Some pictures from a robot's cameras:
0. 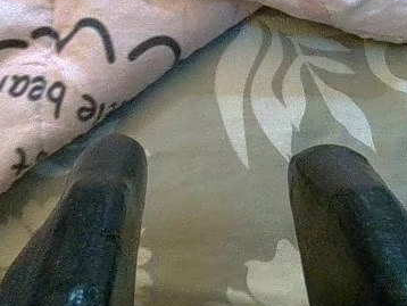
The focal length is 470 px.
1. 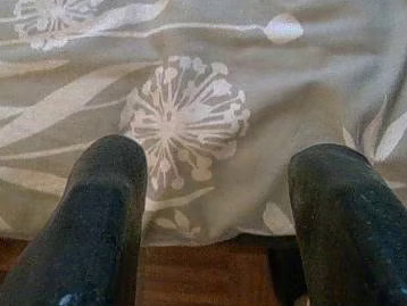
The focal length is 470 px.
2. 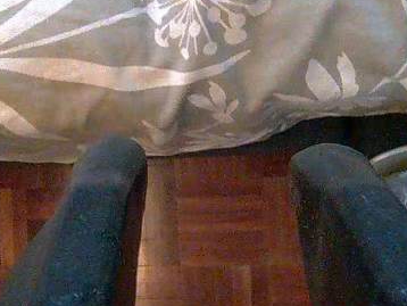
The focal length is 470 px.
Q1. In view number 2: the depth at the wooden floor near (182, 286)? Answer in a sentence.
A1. The camera sees the wooden floor near (182, 286) at a depth of 72.0 cm.

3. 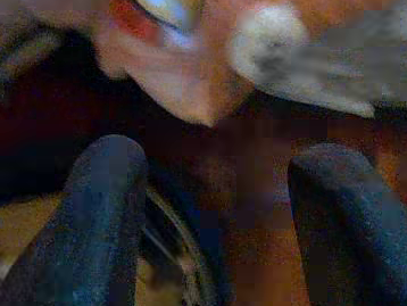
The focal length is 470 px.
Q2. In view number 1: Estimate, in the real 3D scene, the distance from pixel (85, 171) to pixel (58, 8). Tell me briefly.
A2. Straight-line distance, pixel (85, 171) to pixel (58, 8): 23.0 cm.

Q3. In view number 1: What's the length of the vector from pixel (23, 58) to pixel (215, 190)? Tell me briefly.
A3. The estimated distance from pixel (215, 190) to pixel (23, 58) is 14.5 cm.

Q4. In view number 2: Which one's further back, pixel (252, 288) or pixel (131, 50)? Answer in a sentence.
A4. Of pixel (252, 288) and pixel (131, 50), the more remote from the camera is pixel (252, 288).

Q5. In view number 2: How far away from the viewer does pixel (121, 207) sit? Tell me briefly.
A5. The depth at pixel (121, 207) is 7.1 cm.

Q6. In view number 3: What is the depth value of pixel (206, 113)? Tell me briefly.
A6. The camera sees pixel (206, 113) at a depth of 31.4 cm.

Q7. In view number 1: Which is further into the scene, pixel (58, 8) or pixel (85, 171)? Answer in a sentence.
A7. Seen from the camera, of pixel (58, 8) and pixel (85, 171) the further one is pixel (58, 8).

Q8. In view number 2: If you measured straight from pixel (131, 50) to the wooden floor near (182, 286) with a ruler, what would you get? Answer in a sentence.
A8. A straight line from pixel (131, 50) to the wooden floor near (182, 286) would be 53.3 cm long.

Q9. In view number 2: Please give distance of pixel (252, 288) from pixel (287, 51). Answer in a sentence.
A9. The actual distance between pixel (252, 288) and pixel (287, 51) is close to 53.0 cm.

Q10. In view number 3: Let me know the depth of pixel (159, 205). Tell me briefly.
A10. Looking through the camera, pixel (159, 205) is about 45.8 cm away.

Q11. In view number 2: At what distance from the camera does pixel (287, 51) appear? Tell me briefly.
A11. Along the camera's viewing axis, pixel (287, 51) is 24.6 cm out.

